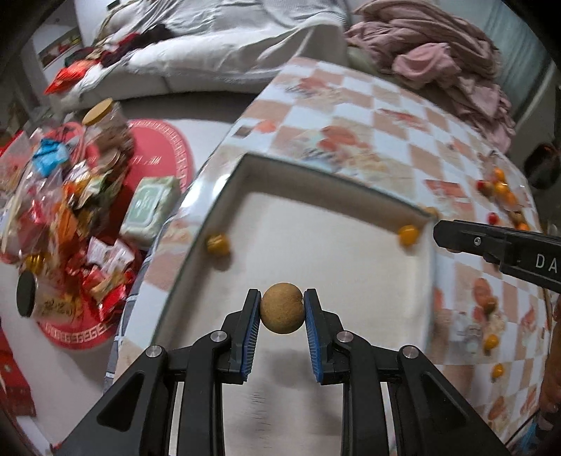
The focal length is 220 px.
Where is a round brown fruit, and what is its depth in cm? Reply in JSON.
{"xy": [282, 312], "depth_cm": 10.3}
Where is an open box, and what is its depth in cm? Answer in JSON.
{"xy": [245, 165], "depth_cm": 21.3}
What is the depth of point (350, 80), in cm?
36.1
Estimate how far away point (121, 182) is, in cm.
37.3
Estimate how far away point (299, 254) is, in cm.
19.7
